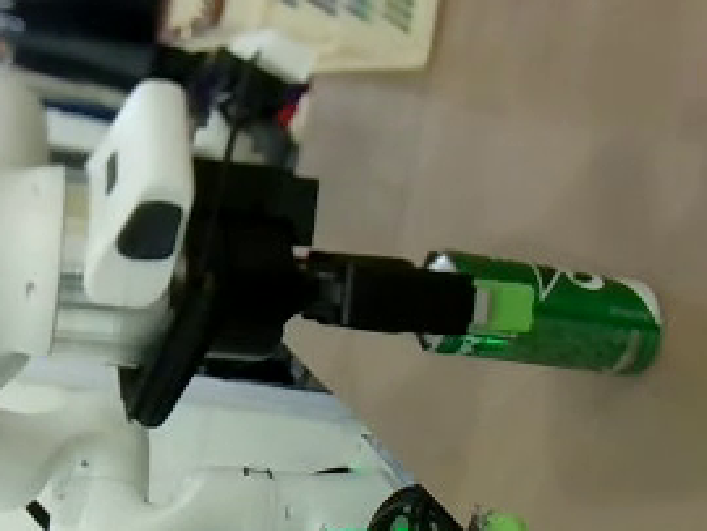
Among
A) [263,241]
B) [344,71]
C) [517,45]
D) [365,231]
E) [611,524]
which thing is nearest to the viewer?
[263,241]

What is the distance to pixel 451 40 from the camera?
0.805 meters

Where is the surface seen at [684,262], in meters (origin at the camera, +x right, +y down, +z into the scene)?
(0.175, -0.001, 0.480)

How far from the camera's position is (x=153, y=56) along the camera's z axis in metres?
2.012

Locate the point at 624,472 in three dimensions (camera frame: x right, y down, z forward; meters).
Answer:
(0.149, 0.110, 0.496)

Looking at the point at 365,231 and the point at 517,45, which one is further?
the point at 365,231

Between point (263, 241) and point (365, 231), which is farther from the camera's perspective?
point (365, 231)

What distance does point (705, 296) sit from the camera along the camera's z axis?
1.504ft

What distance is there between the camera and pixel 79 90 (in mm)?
2001

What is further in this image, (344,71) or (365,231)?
(344,71)

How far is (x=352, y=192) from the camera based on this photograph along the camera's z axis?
39.40 inches

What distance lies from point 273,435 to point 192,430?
17.0 cm

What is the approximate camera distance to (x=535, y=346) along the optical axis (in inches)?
18.25

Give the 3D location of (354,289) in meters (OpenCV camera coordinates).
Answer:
(0.001, 0.010, 0.402)

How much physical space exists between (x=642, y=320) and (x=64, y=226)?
296 millimetres

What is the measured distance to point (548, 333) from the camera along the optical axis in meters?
0.461

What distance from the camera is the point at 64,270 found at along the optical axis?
366mm

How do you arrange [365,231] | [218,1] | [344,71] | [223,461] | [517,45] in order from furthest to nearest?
[223,461]
[344,71]
[365,231]
[218,1]
[517,45]

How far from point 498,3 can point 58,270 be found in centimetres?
47.5

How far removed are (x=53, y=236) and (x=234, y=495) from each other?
676 millimetres

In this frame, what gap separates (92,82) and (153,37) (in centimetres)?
16.6

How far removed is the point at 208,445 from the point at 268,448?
0.126 metres

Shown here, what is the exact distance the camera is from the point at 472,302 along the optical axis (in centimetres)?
42.9
